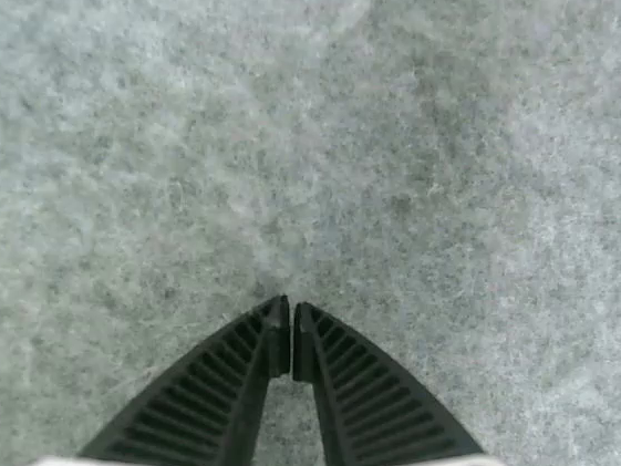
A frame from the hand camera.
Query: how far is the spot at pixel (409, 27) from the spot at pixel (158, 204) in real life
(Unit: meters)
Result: 0.083m
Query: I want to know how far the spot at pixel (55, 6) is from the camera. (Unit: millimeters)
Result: 120mm
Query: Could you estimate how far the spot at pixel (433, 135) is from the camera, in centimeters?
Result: 14.1cm
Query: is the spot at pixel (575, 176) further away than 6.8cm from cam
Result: yes
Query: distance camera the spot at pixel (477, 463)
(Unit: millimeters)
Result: 74mm
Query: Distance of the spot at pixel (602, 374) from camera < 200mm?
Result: yes
